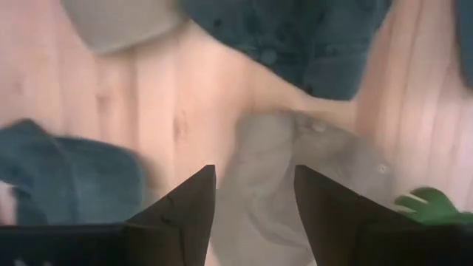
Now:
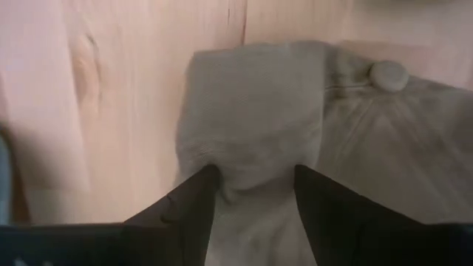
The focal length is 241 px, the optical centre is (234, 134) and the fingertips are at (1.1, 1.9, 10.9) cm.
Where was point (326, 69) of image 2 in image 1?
[292, 122]
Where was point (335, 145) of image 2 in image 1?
[300, 157]
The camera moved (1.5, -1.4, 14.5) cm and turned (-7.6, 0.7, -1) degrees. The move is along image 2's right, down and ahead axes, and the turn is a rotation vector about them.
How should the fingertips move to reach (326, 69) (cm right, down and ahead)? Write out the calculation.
In image 1: (292, 122)
Lens distortion: small
Corrected for the turn = (292, 122) rotated by (7.6, -0.7, 1) degrees = (290, 91)
Disparity in x = 290 − 326 = -36 px
Pixels from centre = 290 − 234 = 56 px
Depth = (focal length × move right − pixels from centre × move ahead) / disparity = (241 × 1.5 − 56 × 14.5) / (-36) = (361.5 − 812) / (-36) = -450.5 / (-36) = 12.5 cm
Right of the camera = (x − centre x) × depth / focal length = (326 − 234) × 12.5 / 241 = 4.8 cm
Down from the camera = (y − centre y) × depth / focal length = (69 − 134) × 12.5 / 241 = -3.4 cm
From the fingertips = (right, down, depth) − fingertips = (4.8, -3.4, 12.5) − (1.1, 1.9, 10.9) = (3.7, -5.3, 1.6) cm
Between the fingers? no
